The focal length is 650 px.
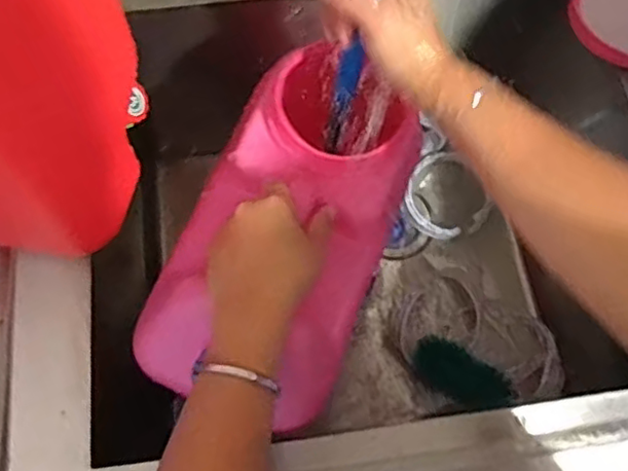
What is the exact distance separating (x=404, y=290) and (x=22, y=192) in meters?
0.61

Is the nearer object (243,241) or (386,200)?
(243,241)

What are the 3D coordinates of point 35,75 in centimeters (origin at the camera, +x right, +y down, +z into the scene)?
(-14.8, -8.5, 33.6)

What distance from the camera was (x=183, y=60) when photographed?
0.90 metres

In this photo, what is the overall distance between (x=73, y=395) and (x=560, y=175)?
404 mm

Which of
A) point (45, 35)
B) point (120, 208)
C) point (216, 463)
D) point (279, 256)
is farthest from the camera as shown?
point (120, 208)

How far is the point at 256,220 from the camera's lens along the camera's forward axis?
46.8 cm

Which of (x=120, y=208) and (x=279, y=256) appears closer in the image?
(x=279, y=256)

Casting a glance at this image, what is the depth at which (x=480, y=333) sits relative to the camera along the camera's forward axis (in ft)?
3.02

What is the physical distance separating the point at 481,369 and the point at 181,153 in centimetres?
51.0

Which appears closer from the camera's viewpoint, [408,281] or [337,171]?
[337,171]

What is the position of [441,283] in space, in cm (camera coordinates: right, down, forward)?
(18.1, 6.6, 94.0)

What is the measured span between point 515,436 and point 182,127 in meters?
0.62

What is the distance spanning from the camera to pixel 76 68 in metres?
0.36

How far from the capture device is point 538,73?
2.766 ft

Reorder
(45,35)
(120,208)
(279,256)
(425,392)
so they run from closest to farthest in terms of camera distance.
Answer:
(45,35), (279,256), (120,208), (425,392)

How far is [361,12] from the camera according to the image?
0.41m

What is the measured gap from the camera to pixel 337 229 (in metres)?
0.55

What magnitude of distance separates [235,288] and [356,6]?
202mm

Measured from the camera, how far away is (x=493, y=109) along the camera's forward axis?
0.42 metres

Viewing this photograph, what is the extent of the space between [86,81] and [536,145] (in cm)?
27.7

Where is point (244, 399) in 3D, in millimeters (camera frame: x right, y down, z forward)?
(-42, 97, 403)

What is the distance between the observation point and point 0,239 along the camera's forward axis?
52.4 centimetres
